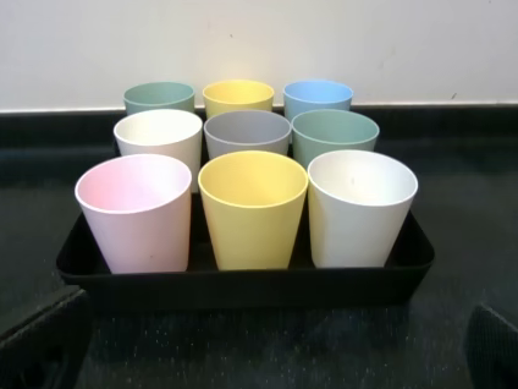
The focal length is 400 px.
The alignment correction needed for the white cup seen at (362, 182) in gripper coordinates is 6.8 centimeters to the right and 5.6 centimeters down.
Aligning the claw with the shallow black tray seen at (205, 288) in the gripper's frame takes 4.6 centimeters to the left and 10.7 centimeters down.
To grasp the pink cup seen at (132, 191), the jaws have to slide left.
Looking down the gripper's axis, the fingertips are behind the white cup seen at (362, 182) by 21.9 centimeters.
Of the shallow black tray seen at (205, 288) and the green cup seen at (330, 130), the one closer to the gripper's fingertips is the shallow black tray.
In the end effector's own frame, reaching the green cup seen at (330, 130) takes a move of 5.2 centimeters to the right, 4.4 centimeters down and 31.9 centimeters forward.
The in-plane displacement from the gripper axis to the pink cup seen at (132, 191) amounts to 10.8 centimeters to the left and 5.7 centimeters down.
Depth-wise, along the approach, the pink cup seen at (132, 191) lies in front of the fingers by 19.4 centimeters.
